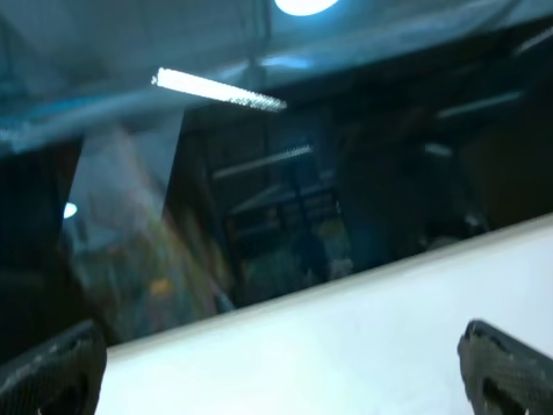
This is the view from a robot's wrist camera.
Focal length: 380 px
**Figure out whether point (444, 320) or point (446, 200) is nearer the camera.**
point (444, 320)

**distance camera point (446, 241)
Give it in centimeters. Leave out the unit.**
73.4

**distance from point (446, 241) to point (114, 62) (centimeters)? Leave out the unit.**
81.5

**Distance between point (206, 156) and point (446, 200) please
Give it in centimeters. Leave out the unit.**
50.7

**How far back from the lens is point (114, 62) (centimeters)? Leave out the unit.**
85.7

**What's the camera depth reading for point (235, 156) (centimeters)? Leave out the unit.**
80.4

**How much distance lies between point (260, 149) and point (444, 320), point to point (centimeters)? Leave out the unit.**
48.0

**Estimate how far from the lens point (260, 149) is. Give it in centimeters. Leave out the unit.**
80.5

